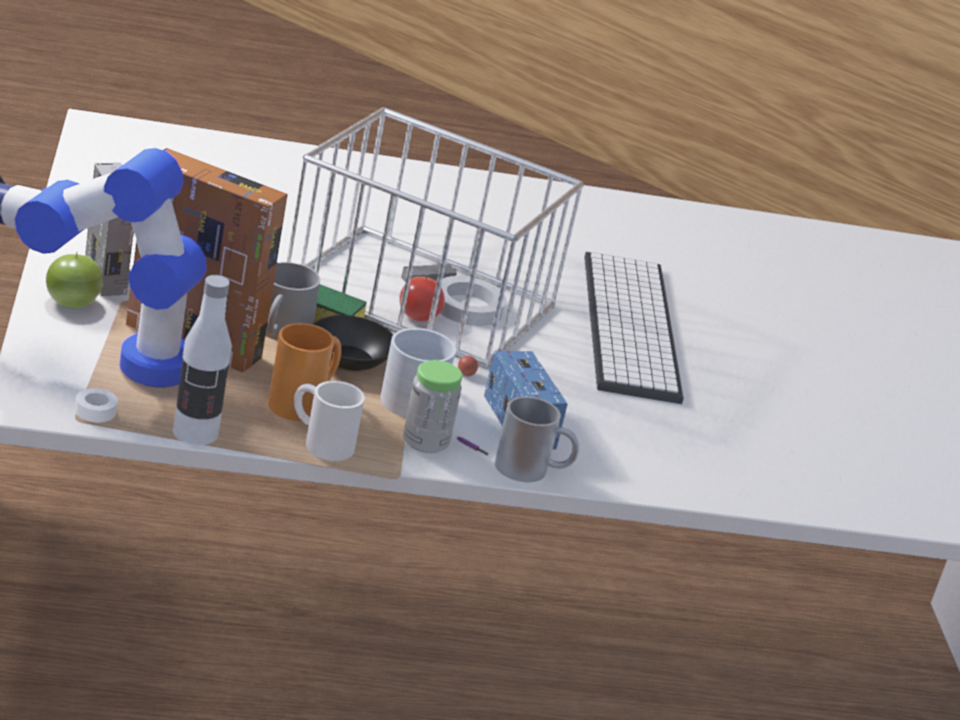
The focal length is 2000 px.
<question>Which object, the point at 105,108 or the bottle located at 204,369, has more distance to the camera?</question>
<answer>the point at 105,108</answer>
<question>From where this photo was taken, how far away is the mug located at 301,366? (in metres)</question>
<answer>about 2.68 m</answer>
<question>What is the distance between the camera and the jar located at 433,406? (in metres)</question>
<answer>about 2.67 m</answer>
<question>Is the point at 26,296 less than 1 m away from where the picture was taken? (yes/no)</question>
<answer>no</answer>
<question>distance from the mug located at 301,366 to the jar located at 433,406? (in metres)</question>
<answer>about 0.19 m</answer>
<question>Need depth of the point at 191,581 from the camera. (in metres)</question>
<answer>about 3.73 m</answer>
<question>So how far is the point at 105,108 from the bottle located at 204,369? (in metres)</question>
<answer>about 3.04 m</answer>
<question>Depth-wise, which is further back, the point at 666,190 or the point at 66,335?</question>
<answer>the point at 666,190</answer>
